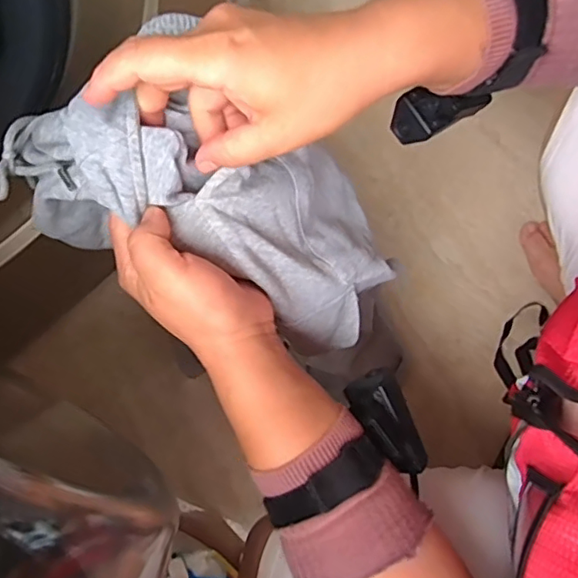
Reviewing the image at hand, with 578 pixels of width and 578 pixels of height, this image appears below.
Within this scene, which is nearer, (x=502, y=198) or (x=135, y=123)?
(x=135, y=123)

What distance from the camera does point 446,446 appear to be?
70.7cm

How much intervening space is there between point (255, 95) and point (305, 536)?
0.781ft

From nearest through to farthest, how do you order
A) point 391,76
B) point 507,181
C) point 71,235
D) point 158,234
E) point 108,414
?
point 391,76 < point 158,234 < point 71,235 < point 108,414 < point 507,181

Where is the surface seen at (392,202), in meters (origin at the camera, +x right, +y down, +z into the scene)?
(0.140, -0.117, 0.769)

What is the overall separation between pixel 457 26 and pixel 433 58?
2.0 centimetres

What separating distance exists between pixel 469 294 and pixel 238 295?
1.634 feet

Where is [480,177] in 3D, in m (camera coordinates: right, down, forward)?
(0.266, -0.155, 0.785)

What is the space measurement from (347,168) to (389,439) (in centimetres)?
49.7

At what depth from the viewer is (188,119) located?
34.0 centimetres

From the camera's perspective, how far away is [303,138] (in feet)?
0.99

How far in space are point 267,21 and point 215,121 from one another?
0.231ft

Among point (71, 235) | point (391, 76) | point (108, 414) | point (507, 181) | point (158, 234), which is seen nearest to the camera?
point (391, 76)

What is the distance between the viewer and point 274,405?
324mm

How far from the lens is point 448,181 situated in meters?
0.78

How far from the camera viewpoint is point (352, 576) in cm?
30.4

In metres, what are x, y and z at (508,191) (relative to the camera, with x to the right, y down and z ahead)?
(0.303, -0.135, 0.783)

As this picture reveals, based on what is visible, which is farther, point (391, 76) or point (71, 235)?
point (71, 235)

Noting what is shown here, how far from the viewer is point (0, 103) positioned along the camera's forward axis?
0.47 metres

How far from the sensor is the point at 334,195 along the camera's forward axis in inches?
18.73

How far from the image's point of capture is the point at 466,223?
0.77m

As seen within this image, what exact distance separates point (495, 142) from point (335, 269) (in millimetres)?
489

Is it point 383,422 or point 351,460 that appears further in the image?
point 383,422
